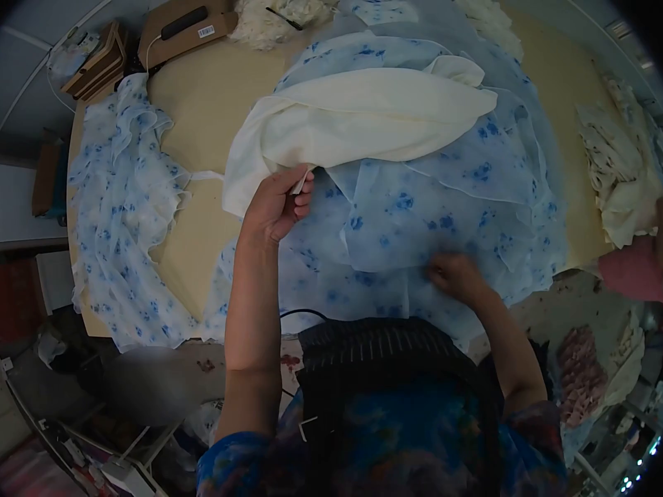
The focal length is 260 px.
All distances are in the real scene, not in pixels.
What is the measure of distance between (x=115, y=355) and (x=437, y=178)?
271.9 centimetres

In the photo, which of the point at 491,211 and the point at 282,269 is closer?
the point at 491,211

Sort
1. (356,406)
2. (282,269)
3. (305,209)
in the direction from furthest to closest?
(282,269), (305,209), (356,406)

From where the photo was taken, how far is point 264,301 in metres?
0.344

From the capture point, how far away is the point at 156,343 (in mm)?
575

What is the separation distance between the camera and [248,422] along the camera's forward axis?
0.256 meters

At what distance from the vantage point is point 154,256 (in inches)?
22.84

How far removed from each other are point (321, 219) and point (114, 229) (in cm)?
57.5

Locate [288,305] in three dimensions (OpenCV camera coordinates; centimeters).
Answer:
(-8.4, 11.1, 48.6)

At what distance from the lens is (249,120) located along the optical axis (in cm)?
40.5

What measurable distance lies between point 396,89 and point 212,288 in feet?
1.819

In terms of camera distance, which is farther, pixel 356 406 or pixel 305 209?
pixel 305 209

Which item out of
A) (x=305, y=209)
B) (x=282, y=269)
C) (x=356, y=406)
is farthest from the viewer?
(x=282, y=269)

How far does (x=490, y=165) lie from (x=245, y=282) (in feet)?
1.393

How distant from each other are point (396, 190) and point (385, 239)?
0.273ft

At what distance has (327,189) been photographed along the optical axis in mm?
434

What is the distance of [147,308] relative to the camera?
0.560 meters

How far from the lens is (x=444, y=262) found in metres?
0.405

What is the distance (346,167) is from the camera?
1.276 ft

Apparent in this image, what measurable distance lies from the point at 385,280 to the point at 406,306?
6.1 cm

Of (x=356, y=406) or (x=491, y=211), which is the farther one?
(x=491, y=211)

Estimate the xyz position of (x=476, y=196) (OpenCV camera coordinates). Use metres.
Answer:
(0.251, -0.091, 0.382)

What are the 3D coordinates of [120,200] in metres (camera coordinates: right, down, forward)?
(-0.554, -0.135, 0.493)
